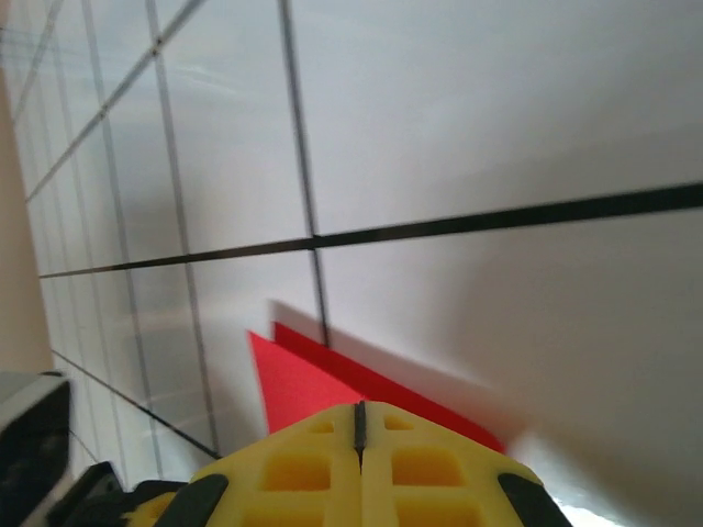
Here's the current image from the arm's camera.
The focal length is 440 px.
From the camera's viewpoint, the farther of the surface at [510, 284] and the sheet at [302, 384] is the sheet at [302, 384].
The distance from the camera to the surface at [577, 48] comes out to 7.4cm.
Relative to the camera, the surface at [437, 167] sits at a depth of 9.8cm.
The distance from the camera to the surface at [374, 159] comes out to 11.2cm.
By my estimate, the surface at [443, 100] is 9.5cm from the camera.
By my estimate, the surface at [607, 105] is 7.2cm from the camera.
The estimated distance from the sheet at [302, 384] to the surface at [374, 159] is 7.9cm.
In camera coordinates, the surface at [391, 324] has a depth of 11.6cm.
